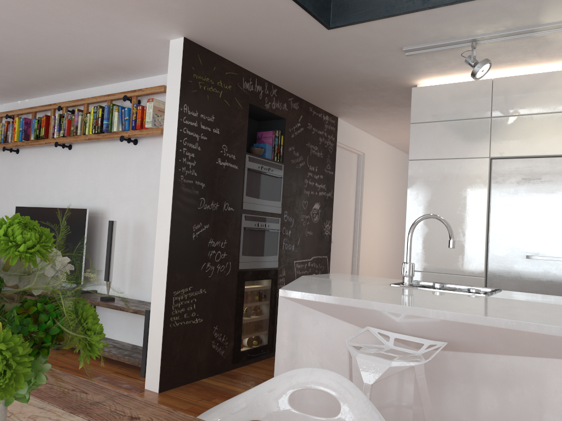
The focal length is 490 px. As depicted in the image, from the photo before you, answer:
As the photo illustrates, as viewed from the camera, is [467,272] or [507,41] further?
[467,272]

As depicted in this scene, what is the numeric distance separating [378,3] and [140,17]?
1529mm

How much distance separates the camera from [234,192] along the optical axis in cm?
399

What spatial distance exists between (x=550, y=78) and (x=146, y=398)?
11.9 ft

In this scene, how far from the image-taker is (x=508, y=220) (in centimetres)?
363

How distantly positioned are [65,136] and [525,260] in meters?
4.25

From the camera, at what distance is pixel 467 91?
3.85 metres

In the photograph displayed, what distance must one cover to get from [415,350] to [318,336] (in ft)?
1.48

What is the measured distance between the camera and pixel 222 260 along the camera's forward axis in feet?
12.7

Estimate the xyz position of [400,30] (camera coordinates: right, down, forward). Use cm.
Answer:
(77, -117, 316)

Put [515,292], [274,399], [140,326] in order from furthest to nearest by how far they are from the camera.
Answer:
[140,326] → [515,292] → [274,399]

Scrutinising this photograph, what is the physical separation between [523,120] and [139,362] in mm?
3430

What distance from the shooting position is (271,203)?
14.5 ft

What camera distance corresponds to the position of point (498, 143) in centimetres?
370

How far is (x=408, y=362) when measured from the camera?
177 cm

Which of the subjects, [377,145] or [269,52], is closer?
[269,52]

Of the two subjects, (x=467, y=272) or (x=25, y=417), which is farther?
(x=467, y=272)

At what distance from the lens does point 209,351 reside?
378 centimetres

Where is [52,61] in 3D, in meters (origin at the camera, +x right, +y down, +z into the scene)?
(-1.95, -1.28, 4.17)

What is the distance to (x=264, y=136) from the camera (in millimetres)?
4540

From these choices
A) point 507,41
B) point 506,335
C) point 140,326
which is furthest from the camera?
point 140,326

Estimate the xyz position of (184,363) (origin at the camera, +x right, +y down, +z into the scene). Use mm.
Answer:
(-702, 1119, 3549)

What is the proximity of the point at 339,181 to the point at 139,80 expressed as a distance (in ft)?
8.33
